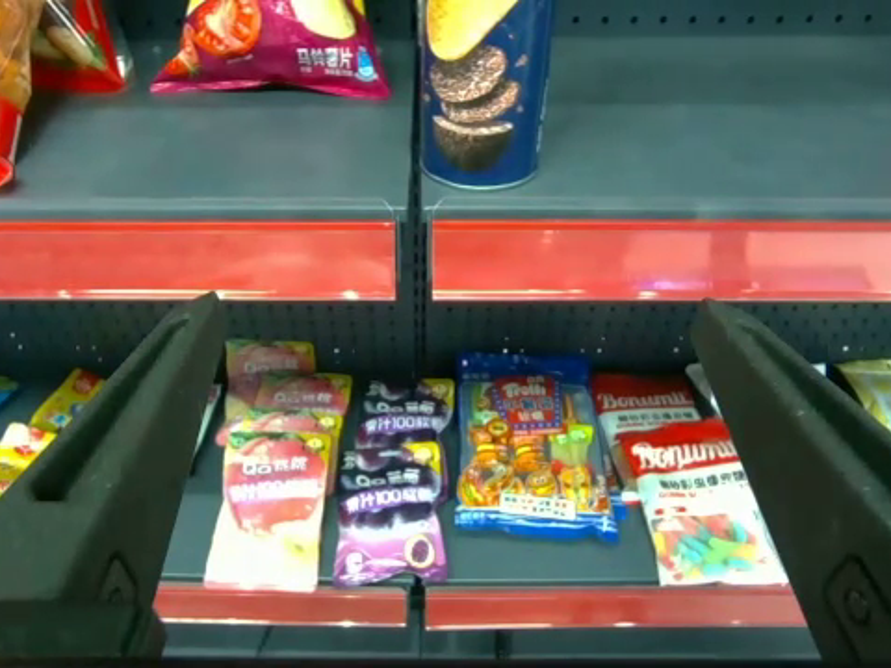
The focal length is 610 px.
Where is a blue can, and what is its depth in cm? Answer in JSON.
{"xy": [485, 36], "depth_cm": 26.6}
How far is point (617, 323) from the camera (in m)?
0.738
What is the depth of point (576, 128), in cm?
36.7
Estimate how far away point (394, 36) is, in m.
0.475
